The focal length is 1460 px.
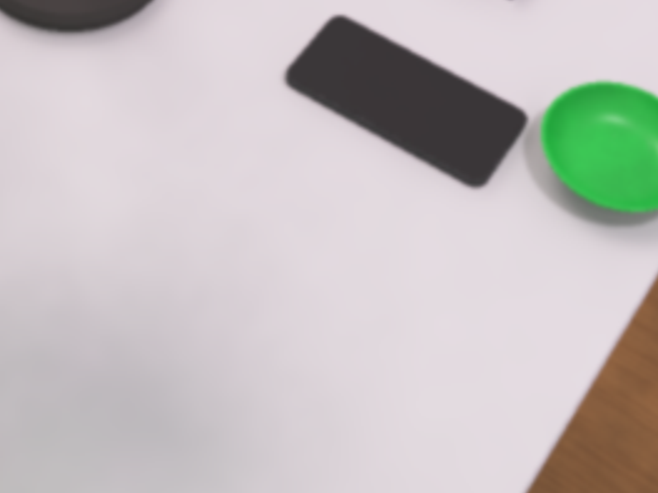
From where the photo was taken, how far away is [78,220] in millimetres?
881

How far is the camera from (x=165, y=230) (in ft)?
2.91

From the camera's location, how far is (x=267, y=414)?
829mm

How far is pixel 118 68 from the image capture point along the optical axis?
94.8 cm
